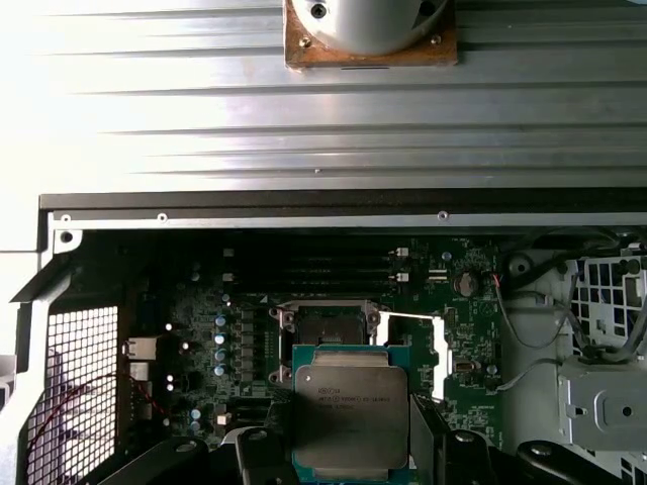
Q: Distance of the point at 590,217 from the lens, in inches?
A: 7.5 in
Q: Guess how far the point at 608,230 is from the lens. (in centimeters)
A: 23.1 cm
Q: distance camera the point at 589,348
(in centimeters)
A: 28.2 cm
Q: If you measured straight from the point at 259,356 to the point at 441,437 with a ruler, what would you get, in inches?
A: 9.7 in
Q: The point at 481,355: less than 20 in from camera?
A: Yes
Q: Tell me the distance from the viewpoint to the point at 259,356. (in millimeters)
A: 337 mm
